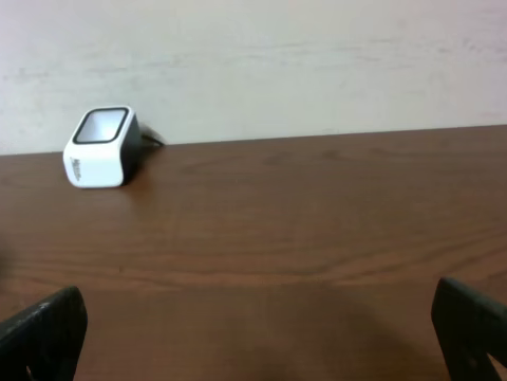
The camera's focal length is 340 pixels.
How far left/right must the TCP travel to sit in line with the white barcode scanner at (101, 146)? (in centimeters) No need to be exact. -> left: 21
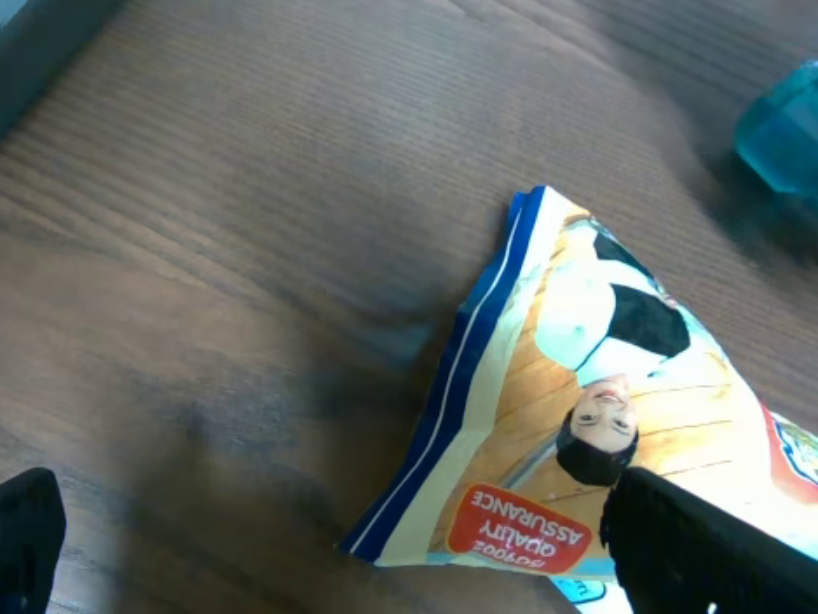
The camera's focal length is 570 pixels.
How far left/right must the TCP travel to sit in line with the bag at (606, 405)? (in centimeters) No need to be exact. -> right: 7
